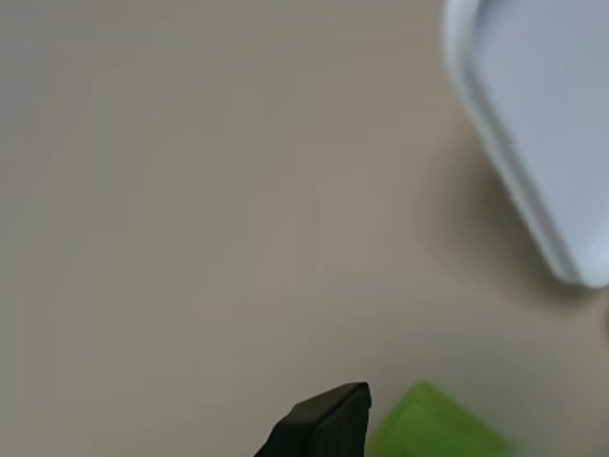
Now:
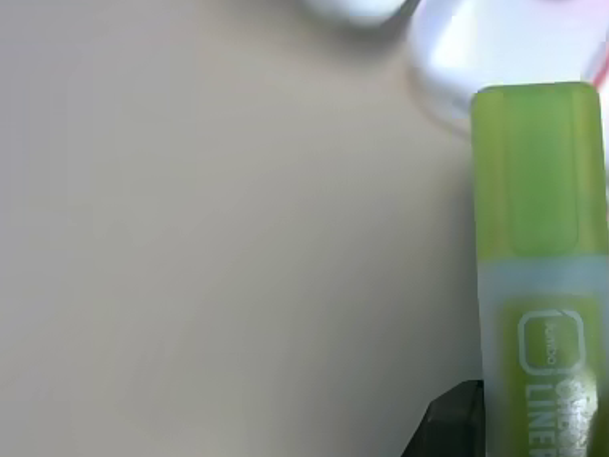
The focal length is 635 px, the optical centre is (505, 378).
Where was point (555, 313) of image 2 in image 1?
out of view
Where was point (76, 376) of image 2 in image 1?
out of view
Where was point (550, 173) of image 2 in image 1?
out of view
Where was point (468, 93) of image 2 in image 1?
out of view
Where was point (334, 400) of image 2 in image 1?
out of view
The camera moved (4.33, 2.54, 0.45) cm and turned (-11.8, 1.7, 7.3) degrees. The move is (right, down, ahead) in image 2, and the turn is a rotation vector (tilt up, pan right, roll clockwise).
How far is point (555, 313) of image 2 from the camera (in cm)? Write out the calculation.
In image 1: out of view, so can't triangulate
Depth by eye ≈ 11.2 cm
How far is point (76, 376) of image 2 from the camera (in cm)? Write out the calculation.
In image 1: out of view, so can't triangulate
Depth by eye ≈ 16.2 cm
